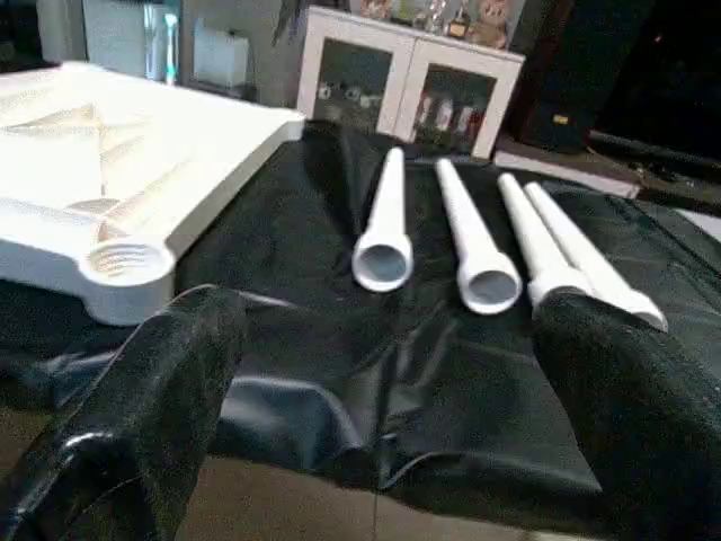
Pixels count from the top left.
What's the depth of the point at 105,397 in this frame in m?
0.059 m
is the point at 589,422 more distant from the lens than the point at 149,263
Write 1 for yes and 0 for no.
0
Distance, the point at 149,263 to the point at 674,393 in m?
0.319 m
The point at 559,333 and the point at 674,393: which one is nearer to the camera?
The point at 674,393
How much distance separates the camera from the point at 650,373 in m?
0.069 m
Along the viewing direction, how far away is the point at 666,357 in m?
0.070 m
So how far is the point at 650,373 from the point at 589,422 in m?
0.016 m
